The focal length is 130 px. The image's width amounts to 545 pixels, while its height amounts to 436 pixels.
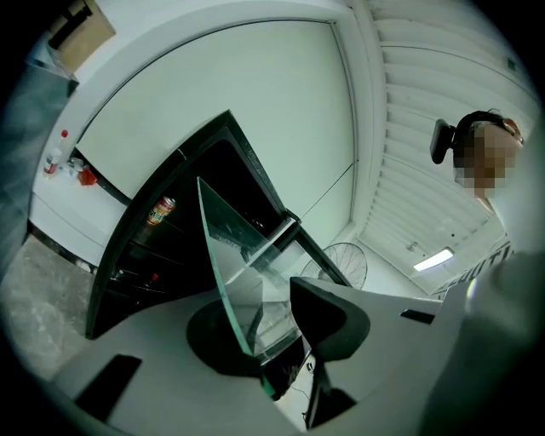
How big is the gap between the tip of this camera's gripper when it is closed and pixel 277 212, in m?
0.288

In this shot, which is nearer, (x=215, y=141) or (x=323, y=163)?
(x=215, y=141)

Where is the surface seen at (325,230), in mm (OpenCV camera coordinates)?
(920, 227, 2191)

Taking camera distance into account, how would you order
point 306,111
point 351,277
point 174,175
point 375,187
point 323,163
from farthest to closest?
point 375,187 → point 323,163 → point 351,277 → point 306,111 → point 174,175

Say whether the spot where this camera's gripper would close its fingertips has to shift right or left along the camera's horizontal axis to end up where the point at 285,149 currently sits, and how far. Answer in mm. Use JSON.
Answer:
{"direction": "right", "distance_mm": 78}

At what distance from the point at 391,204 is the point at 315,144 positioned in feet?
6.829

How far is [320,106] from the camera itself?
851mm

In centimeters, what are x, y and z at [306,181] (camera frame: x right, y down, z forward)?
(32.4, -35.5, 121.9)

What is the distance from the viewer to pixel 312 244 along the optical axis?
411mm

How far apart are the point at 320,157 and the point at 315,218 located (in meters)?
0.825

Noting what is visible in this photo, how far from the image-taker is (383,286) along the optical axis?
8.046 ft

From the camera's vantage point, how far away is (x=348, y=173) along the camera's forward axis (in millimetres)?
1697

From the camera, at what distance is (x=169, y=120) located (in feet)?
1.326

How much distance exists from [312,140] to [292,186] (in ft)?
1.496

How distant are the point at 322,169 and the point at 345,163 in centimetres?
54.0

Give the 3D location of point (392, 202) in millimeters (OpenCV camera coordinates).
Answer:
(2183, -284, 1853)

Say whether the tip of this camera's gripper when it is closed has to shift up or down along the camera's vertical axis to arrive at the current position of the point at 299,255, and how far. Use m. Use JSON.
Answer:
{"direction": "down", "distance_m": 0.080}

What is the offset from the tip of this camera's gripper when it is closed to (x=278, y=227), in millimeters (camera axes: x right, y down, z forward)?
(8, -19, 327)

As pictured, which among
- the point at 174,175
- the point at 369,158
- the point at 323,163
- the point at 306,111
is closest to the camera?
the point at 174,175

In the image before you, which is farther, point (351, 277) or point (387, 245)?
point (387, 245)

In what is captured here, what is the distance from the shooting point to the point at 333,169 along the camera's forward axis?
4.614 ft

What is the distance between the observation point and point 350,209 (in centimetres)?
253.3

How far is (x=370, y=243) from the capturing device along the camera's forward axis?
3.136m

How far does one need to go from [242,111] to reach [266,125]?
177mm

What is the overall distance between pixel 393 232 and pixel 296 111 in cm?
310.6

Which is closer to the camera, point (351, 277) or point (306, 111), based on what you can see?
point (306, 111)

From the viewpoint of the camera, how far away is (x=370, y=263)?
287.4cm
